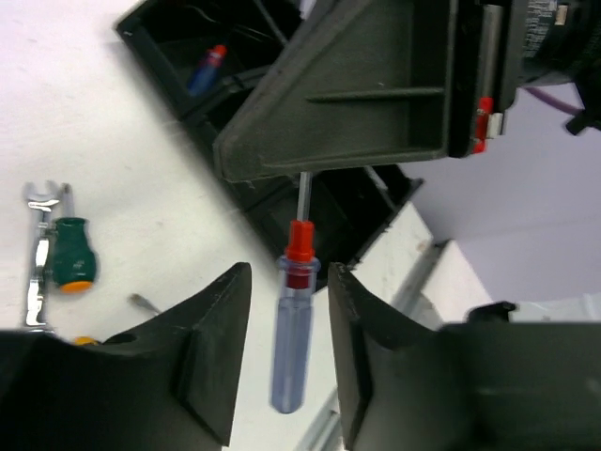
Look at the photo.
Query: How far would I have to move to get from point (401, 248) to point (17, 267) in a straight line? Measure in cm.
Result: 52.4 cm
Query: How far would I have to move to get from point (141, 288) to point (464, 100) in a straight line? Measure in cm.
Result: 30.1 cm
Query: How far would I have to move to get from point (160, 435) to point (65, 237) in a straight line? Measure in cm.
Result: 27.2 cm
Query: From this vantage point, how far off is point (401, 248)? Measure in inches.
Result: 24.8 in
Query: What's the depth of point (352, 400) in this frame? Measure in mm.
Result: 72 mm
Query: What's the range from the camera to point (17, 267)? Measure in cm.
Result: 27.5 cm
